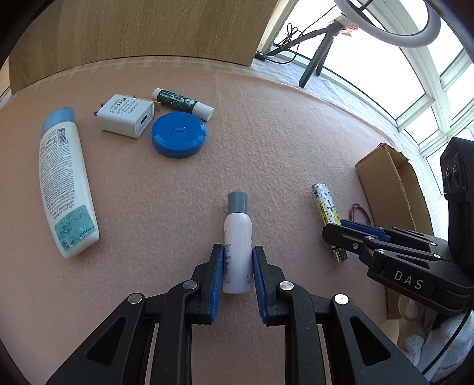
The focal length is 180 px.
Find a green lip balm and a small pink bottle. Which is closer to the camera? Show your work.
Green lip balm: at (182, 100), depth: about 15.9 cm
Small pink bottle: at (238, 225), depth: about 12.0 cm
Comparison: 12.0 < 15.9
Closer: small pink bottle
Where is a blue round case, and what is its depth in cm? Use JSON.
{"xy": [179, 134], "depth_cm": 14.3}
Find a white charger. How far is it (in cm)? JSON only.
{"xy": [126, 115], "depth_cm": 12.2}
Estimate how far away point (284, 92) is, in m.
0.260
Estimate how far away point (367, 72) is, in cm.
41.7
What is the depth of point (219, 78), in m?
0.219
